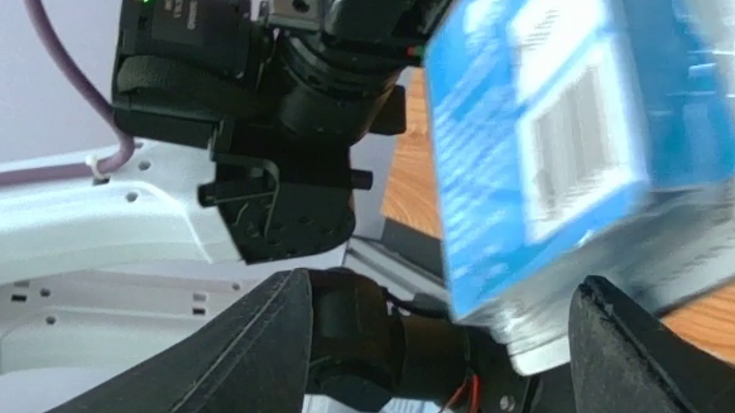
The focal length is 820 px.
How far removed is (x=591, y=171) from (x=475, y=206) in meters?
0.041

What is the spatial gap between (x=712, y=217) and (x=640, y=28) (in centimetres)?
3.4

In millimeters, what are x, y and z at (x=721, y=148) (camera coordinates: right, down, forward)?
(58, -9, 127)

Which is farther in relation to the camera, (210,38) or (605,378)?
(210,38)

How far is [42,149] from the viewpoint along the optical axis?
799 mm

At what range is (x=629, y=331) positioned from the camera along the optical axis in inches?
4.30

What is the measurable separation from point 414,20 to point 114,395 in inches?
7.89

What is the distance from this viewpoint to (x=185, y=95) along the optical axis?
0.346m

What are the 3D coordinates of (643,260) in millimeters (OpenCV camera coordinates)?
(50, 10, 143)

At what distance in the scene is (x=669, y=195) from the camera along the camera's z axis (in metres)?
0.124

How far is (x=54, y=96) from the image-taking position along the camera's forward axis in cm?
79.4

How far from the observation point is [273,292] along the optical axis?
0.137 metres

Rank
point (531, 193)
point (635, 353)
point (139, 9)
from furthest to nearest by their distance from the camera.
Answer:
point (139, 9)
point (531, 193)
point (635, 353)

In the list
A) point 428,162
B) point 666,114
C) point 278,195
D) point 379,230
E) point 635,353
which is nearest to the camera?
point 635,353

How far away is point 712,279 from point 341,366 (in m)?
0.420

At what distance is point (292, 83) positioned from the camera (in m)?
0.352

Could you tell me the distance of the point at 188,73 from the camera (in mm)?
344

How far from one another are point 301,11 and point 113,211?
0.173m

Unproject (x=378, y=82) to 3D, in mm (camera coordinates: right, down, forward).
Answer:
(5, -50, 332)

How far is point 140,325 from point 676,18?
42.9 centimetres

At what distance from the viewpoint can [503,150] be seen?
0.536 ft

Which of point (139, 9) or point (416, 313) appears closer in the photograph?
point (139, 9)

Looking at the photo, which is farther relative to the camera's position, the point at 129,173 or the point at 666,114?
the point at 129,173
